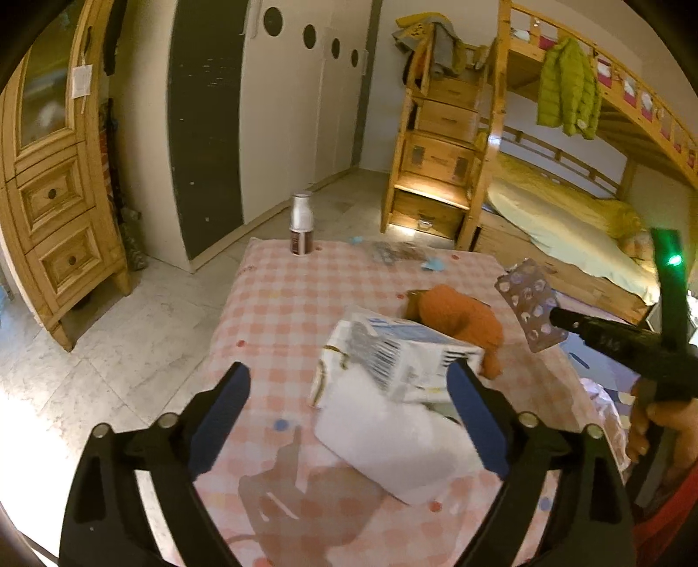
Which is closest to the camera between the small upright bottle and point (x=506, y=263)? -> Between the small upright bottle and point (x=506, y=263), the one that comes first in depth is the small upright bottle.
